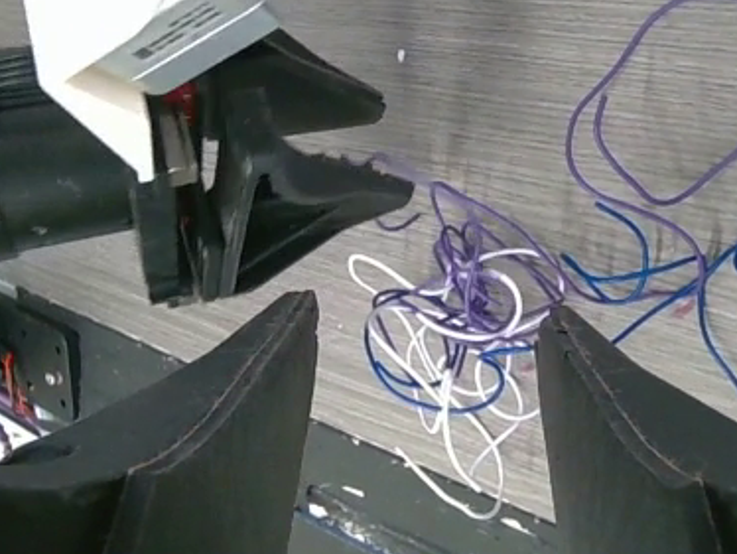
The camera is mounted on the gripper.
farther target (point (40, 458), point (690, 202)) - Point (690, 202).
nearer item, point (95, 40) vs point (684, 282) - Point (95, 40).
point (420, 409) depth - 0.36 m.
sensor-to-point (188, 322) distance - 0.45 m.
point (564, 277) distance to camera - 0.30 m.
